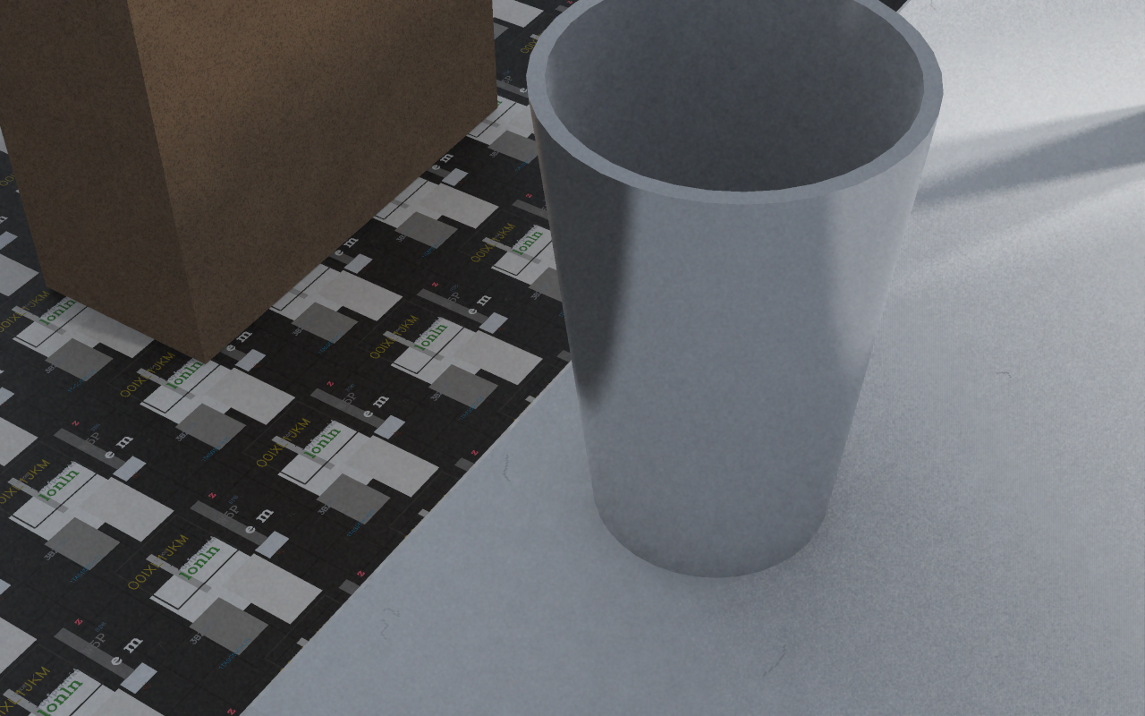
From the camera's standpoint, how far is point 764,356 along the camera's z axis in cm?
29.2

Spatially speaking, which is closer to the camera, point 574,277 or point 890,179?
point 890,179

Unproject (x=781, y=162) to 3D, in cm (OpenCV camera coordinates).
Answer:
(3.8, -3.6, 33.1)

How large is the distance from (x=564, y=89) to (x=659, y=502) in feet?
0.252

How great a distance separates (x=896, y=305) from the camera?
395 mm

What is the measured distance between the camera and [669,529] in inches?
13.06

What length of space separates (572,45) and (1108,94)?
199 millimetres

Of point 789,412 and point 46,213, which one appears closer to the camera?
point 789,412

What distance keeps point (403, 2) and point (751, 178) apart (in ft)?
4.937

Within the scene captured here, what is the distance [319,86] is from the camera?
172.5 cm

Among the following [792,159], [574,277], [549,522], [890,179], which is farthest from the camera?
[549,522]

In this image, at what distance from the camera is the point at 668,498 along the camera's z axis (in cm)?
32.5

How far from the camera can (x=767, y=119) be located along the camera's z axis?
0.328 meters

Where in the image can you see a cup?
(723, 282)

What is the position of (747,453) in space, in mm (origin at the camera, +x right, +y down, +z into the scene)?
(30, 16, 312)

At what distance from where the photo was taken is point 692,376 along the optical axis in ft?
0.974

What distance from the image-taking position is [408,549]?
0.347 meters

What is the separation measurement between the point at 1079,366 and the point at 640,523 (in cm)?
10.8
